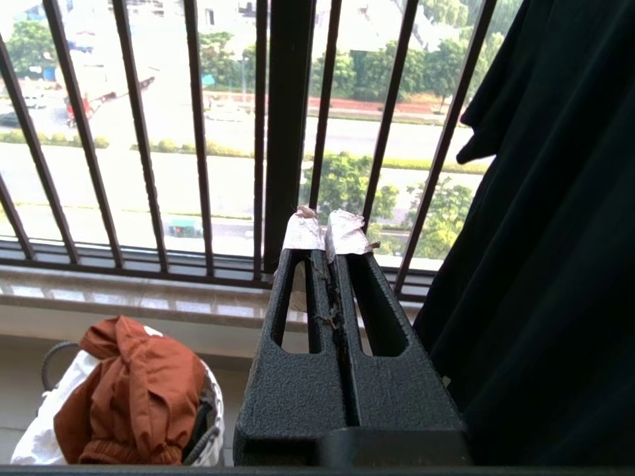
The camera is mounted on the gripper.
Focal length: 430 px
Of the two, the point at (29,215) and the point at (155,51), the farther is the point at (29,215).
The distance between the lens and the point at (117,383) is 687 millimeters.
The depth of the point at (163,30) is 722 millimeters.
Given the point at (201,303) and the point at (156,36), the farther one from the lens is the point at (201,303).
